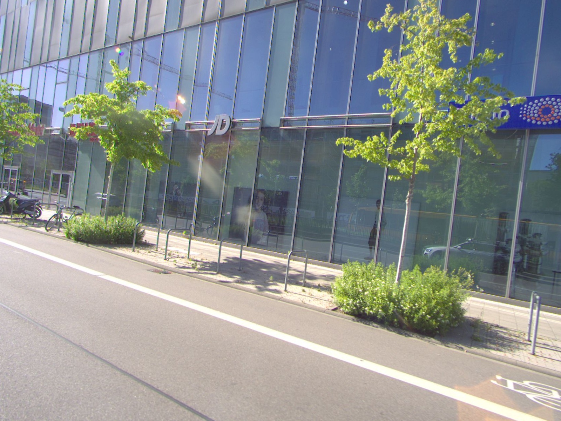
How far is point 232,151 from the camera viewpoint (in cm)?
1520

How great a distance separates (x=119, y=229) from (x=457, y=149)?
10331 mm

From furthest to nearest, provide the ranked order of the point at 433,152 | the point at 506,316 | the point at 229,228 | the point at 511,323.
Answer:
the point at 229,228 → the point at 506,316 → the point at 511,323 → the point at 433,152

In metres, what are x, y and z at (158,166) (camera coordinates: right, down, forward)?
(-4.48, -1.55, 12.84)

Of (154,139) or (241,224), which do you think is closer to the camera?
(154,139)

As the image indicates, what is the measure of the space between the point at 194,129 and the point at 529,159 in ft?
40.0

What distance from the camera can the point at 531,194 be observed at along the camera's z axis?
8691 millimetres

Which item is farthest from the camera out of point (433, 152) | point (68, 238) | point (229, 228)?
point (229, 228)

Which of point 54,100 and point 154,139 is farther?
point 54,100

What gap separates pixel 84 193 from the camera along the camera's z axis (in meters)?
19.5

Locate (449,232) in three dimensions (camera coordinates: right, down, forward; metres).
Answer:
(4.69, 0.58, 9.53)

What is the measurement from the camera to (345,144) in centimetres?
706

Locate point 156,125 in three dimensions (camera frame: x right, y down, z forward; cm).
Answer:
(-474, -312, 1334)

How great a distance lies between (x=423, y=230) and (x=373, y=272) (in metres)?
3.61

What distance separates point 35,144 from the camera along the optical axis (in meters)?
18.9

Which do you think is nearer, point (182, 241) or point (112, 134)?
point (112, 134)

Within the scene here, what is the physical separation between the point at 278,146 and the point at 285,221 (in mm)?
23707

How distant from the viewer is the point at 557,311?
321 inches

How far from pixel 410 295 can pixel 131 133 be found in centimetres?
971

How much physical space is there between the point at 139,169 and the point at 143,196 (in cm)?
160

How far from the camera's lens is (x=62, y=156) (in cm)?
2096

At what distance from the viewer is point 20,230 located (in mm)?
12472

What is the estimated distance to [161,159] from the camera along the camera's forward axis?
492 inches
